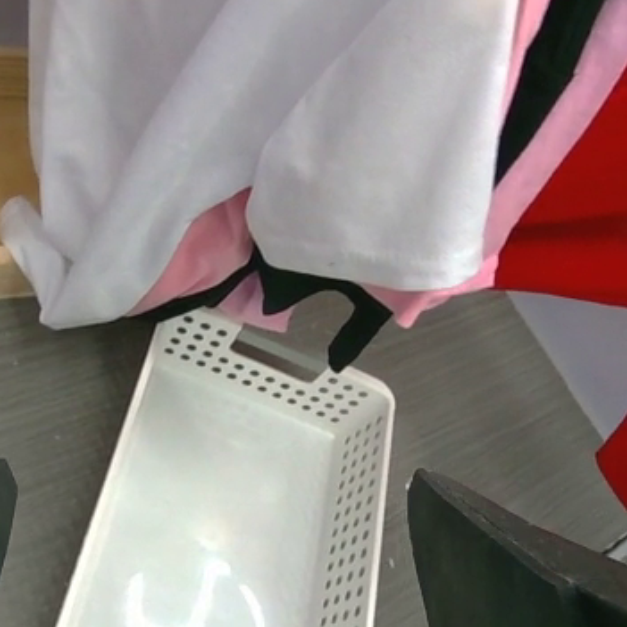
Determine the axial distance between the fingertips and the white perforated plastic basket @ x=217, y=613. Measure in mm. around 129 millimeters
